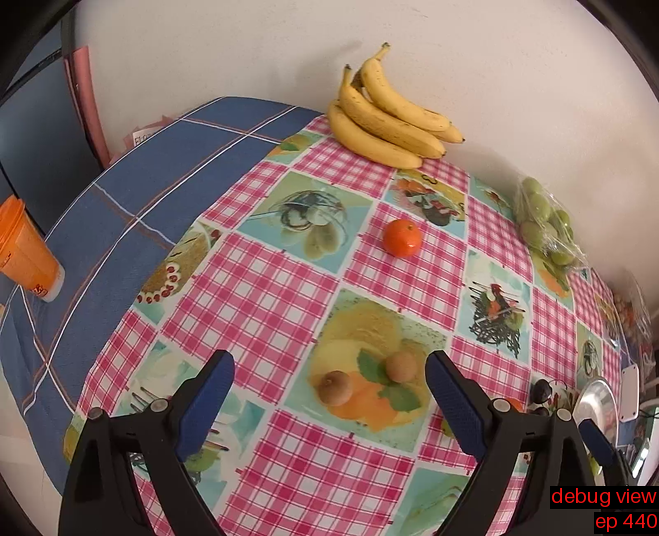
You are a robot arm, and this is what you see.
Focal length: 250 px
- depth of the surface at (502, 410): 63 millimetres
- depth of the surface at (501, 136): 307 millimetres
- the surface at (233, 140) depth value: 335 millimetres
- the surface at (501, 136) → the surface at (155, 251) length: 539 millimetres
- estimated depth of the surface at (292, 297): 220 millimetres
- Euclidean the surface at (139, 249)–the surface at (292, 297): 184 millimetres
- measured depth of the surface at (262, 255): 235 millimetres
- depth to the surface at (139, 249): 220 millimetres
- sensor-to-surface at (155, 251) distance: 222 millimetres
